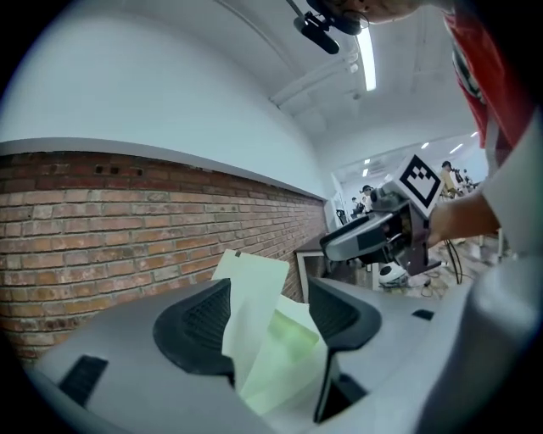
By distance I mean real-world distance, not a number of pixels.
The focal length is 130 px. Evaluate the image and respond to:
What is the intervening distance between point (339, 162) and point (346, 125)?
0.98 meters

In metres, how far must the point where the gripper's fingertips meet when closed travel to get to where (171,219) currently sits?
0.63

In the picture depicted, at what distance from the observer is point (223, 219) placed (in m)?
0.76

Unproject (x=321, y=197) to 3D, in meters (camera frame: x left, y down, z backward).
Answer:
(-0.953, -0.395, -2.300)

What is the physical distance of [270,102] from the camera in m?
1.44

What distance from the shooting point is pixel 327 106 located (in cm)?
207.6

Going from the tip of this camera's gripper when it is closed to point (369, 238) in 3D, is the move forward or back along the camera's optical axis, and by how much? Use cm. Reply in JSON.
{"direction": "forward", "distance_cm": 2.1}

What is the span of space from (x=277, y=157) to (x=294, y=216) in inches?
28.05

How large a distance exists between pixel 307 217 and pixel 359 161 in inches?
76.41

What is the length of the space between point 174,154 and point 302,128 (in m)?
2.86

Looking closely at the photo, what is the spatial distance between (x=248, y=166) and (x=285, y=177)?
0.52m

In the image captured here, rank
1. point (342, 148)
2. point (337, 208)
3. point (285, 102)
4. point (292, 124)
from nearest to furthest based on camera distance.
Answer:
point (285, 102) → point (292, 124) → point (342, 148) → point (337, 208)

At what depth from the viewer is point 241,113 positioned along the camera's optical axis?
88.3 centimetres

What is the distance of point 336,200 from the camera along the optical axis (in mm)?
3164

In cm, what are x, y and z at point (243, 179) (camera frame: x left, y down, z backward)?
(20.7, -30.3, -96.5)

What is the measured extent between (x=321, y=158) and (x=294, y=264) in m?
2.63

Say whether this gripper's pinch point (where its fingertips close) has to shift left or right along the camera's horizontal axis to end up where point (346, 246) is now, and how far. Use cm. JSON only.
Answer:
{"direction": "right", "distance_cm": 8.6}

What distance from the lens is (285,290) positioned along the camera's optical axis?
1.09 m

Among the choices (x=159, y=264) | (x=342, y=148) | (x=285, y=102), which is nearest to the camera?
(x=159, y=264)

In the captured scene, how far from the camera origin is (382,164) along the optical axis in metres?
4.33

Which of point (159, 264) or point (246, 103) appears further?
point (246, 103)

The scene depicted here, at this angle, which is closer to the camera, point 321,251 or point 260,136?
point 260,136

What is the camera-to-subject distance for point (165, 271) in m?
0.45

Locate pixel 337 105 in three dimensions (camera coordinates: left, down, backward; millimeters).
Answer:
(-1439, -2433, -2043)

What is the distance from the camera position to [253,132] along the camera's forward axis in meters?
0.96

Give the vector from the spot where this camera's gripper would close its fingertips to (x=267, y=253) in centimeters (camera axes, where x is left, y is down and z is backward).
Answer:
(3.0, 23.1, -90.2)

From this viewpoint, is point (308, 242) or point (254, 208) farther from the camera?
point (308, 242)
